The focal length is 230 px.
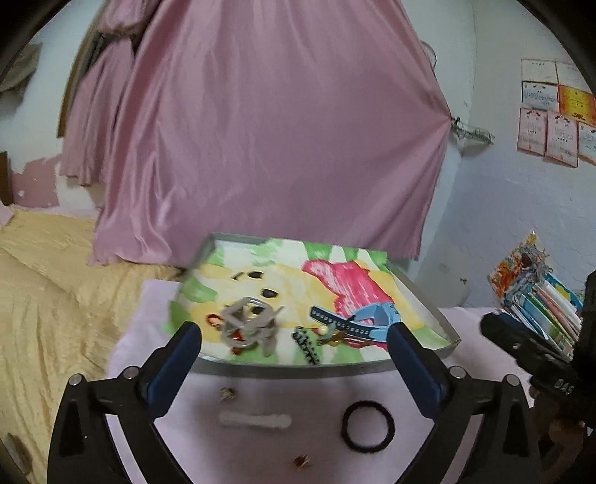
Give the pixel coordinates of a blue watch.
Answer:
(367, 322)

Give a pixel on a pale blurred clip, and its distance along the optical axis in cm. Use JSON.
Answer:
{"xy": [255, 420], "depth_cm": 14.7}

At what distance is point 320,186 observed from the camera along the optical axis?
3.153ft

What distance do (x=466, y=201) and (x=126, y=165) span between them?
1.749 metres

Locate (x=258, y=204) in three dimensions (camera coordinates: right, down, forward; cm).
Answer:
(-15.0, -22.6, 92.3)

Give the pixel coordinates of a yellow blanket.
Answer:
(44, 290)

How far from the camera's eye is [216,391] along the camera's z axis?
0.546 ft

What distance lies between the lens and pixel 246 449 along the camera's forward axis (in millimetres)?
126

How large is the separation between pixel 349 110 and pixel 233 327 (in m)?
1.002

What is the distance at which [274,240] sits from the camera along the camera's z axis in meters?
0.398

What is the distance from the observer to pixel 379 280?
40.6 cm

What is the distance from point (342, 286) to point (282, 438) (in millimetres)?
266

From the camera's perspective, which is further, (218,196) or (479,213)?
(479,213)

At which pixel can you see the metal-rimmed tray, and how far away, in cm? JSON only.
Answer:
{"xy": [298, 369], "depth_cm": 18.2}

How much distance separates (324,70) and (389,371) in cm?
107.6

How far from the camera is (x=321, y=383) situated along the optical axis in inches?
7.83

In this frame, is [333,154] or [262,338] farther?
[333,154]

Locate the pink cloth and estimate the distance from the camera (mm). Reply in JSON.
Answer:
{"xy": [320, 394], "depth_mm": 188}

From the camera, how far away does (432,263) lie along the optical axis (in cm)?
131.7

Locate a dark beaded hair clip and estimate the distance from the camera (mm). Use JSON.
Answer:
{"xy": [307, 344], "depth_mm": 231}

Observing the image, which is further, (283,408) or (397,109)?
(397,109)

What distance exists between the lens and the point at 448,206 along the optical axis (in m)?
1.206

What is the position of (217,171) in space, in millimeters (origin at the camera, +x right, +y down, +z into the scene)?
(-305, -348, 818)
